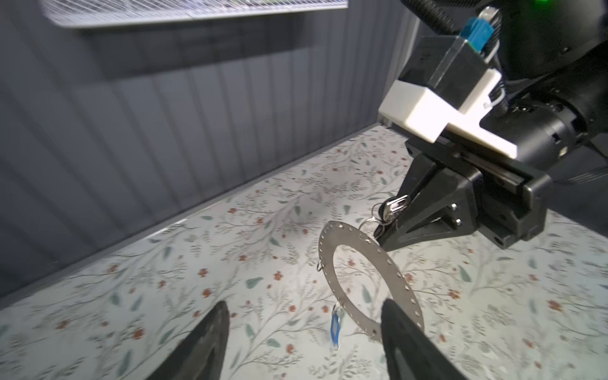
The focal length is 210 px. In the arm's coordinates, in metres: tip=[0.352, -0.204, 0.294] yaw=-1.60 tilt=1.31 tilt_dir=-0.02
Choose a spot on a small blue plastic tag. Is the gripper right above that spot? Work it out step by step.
Small blue plastic tag: pixel (334, 323)
Spot straight below the gripper: below the picture
Offset right in the picture: about 0.045 m
Offset up in the picture: about 0.083 m
Picture right, in the arm's axes = (cos(yaw), sin(yaw)) = (cos(-1.60), sin(-1.60)) = (-0.029, -1.000)
Picture up, in the arm's axes = (-sin(yaw), cos(yaw)) = (1.000, -0.029)
Move = offset right * picture right + offset up * picture up = 0.045 * (-0.029, -1.000) + 0.083 * (1.000, -0.029) = (0.082, -0.047) m
Target = tip + move = (0.352, -0.204) + (0.082, -0.047) = (0.434, -0.251) m
Length of the move = sqrt(0.082^2 + (-0.047)^2) = 0.095 m
Lined up (within 0.02 m)? 0.095 >= 0.02, so no
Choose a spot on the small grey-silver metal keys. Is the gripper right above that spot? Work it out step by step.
Small grey-silver metal keys: pixel (395, 208)
Spot straight below the gripper: below the picture
Offset right in the picture: about 0.077 m
Offset up in the picture: about 0.085 m
Picture right, in the arm's axes = (cos(yaw), sin(yaw)) = (cos(-1.60), sin(-1.60)) = (-0.029, -1.000)
Picture up, in the arm's axes = (-sin(yaw), cos(yaw)) = (1.000, -0.029)
Move = offset right * picture right + offset up * picture up = 0.077 * (-0.029, -1.000) + 0.085 * (1.000, -0.029) = (0.083, -0.079) m
Target = tip + move = (0.352, -0.204) + (0.083, -0.079) = (0.435, -0.283) m
Length of the move = sqrt(0.083^2 + (-0.079)^2) = 0.115 m
Lined up (within 0.02 m)? 0.115 >= 0.02, so no
